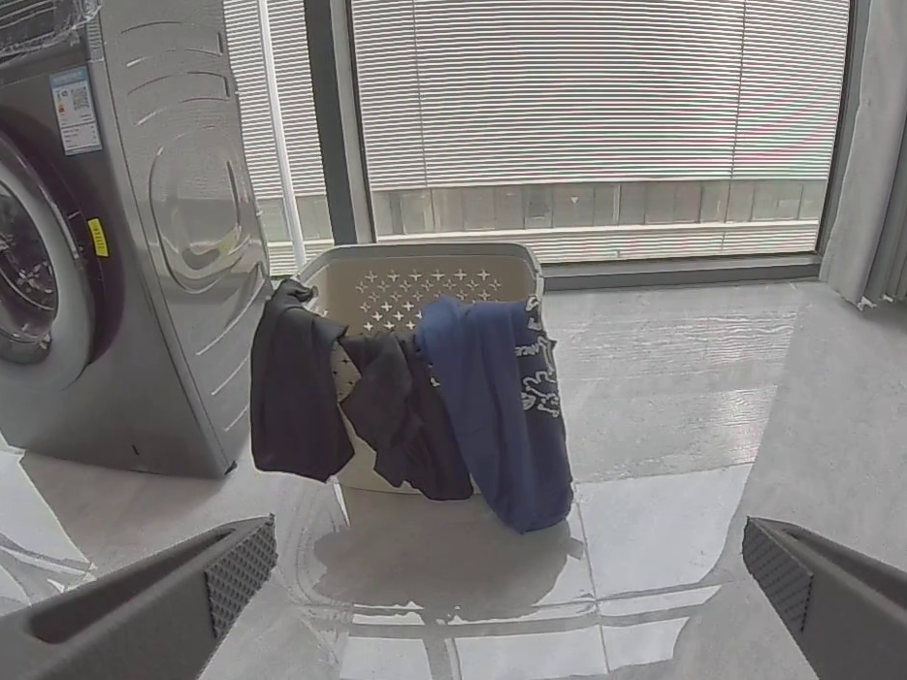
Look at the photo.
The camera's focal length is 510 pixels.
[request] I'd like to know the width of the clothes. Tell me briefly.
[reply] 14.8 centimetres wide.
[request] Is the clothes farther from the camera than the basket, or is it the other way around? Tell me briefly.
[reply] The basket lies farther out.
